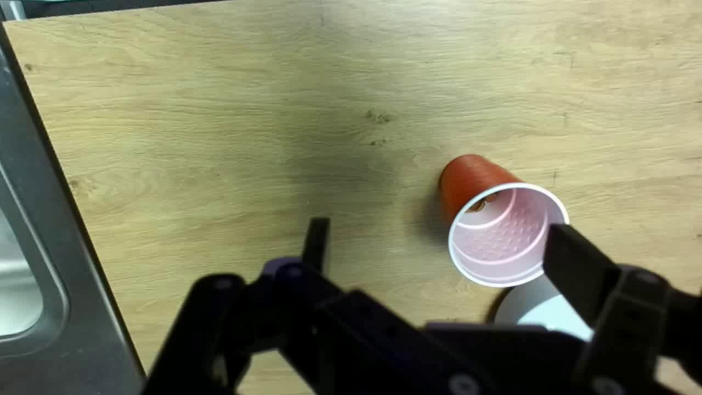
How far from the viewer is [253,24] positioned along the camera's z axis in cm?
37.3

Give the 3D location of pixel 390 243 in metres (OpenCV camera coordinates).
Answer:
(0.043, 0.054, 0.476)

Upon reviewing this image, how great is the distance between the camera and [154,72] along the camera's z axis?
38.9cm

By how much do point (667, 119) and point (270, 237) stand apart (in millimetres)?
446

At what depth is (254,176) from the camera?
1.430ft

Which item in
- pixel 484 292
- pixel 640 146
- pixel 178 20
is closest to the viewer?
pixel 178 20

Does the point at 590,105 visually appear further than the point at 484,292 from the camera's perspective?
No

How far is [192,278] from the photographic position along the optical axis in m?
0.488

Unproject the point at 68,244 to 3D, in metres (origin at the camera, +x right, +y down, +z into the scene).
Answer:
(-0.333, 0.054, 0.469)

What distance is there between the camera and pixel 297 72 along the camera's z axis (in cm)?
39.2

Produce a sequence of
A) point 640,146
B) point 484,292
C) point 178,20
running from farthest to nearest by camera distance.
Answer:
point 484,292, point 640,146, point 178,20

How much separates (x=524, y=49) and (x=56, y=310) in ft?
2.037

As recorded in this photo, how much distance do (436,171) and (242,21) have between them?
24.5cm

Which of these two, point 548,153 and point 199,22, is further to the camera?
point 548,153

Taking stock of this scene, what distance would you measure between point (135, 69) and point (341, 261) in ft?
0.972

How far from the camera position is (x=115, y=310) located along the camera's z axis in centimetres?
50.9

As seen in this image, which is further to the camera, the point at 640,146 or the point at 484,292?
the point at 484,292

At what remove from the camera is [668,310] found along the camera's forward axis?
0.100m

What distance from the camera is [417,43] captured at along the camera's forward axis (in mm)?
383

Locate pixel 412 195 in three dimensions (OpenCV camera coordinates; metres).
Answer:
(0.065, -0.004, 0.450)

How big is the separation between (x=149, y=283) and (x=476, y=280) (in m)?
0.382

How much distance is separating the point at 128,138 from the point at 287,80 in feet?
0.579

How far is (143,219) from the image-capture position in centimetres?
45.3
